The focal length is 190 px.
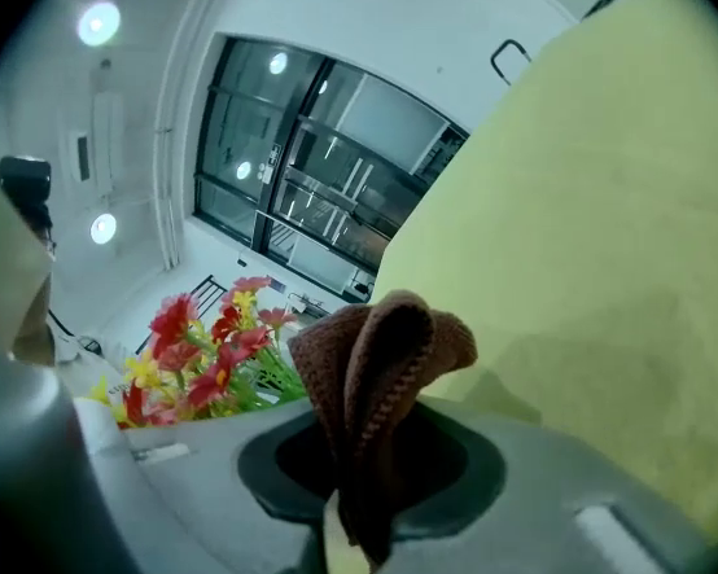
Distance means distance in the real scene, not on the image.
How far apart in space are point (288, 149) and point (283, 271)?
2.178m

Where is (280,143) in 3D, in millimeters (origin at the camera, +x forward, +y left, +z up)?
(2443, 1181, 2107)

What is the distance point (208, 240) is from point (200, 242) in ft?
0.968

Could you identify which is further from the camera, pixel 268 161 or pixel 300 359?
pixel 268 161

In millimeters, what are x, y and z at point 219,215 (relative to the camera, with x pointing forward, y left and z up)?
(3627, 2978, 1522)

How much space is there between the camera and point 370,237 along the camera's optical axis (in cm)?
318.7

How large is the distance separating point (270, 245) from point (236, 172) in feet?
4.987

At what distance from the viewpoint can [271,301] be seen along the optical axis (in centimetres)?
401.0

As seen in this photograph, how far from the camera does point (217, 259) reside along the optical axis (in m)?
3.800

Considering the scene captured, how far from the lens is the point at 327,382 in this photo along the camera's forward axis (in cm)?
7.9

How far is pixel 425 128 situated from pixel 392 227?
149.3 centimetres

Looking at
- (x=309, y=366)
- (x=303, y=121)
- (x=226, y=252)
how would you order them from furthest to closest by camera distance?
(x=226, y=252) > (x=303, y=121) > (x=309, y=366)

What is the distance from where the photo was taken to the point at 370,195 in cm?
276.6

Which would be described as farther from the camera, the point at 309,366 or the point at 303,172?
the point at 303,172

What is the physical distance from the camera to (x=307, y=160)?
262.1 cm

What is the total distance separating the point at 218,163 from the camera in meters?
2.942

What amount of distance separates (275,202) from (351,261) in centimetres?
169.9

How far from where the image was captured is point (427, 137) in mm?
2138

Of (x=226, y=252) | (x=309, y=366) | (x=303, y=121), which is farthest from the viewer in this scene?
(x=226, y=252)

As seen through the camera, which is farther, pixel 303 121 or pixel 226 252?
pixel 226 252

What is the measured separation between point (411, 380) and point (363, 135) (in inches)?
121.27

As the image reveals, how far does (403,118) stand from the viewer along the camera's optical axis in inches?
80.75

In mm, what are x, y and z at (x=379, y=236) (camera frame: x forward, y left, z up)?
(3130, -321, 829)
